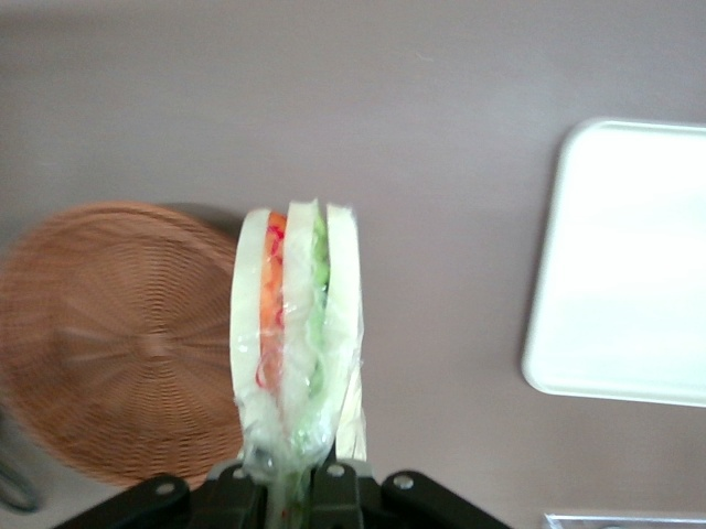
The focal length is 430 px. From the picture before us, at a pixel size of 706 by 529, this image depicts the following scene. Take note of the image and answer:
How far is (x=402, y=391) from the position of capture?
0.45m

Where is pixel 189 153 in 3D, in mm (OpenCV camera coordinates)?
(-157, -110, 402)

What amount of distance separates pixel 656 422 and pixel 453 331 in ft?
0.78

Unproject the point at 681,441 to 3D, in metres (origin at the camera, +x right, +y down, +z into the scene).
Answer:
(0.343, 0.181, 0.449)

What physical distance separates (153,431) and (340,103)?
392 millimetres

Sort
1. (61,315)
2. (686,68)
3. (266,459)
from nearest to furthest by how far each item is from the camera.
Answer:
(266,459)
(686,68)
(61,315)

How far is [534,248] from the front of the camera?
40.8cm

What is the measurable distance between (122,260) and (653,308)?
52.0cm

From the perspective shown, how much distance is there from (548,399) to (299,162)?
350 mm

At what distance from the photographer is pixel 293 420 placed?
0.12 meters

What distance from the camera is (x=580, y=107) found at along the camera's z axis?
378 mm

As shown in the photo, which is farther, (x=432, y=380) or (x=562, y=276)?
(x=432, y=380)

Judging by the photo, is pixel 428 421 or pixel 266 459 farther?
pixel 428 421

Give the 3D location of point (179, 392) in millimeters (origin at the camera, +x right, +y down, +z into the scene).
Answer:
(-185, 129, 446)

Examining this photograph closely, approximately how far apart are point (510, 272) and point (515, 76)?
178 mm

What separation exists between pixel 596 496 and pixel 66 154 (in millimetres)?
654

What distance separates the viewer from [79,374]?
0.45 m

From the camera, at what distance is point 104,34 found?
1.251 ft

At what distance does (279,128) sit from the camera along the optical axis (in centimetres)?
39.3

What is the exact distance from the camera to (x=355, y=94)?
0.38m

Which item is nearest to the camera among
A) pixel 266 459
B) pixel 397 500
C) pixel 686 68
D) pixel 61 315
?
pixel 397 500

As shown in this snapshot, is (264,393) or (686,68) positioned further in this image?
(686,68)

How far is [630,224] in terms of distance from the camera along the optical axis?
39.7 cm
